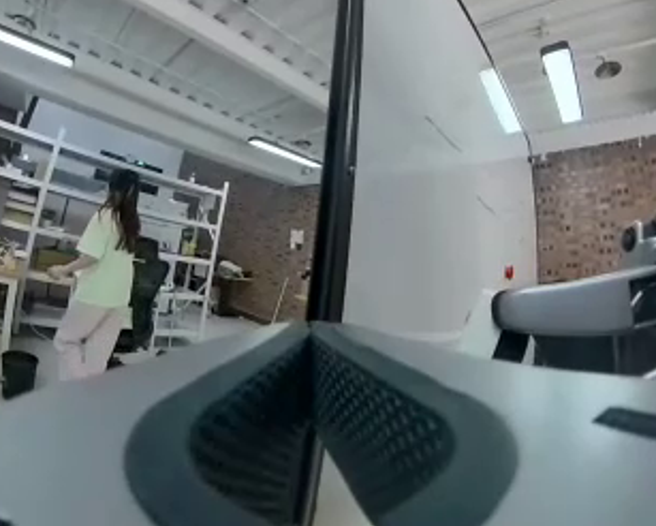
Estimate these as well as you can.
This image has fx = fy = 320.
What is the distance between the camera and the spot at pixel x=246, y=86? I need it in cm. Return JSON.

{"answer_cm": 346.8}

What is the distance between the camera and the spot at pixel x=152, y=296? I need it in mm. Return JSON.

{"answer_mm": 2644}

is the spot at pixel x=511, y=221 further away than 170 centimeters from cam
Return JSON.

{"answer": false}

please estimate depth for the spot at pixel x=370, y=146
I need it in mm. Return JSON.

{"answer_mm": 250}

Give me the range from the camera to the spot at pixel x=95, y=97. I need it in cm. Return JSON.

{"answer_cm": 320.2}

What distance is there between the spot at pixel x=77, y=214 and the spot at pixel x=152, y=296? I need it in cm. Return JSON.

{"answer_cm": 296.9}

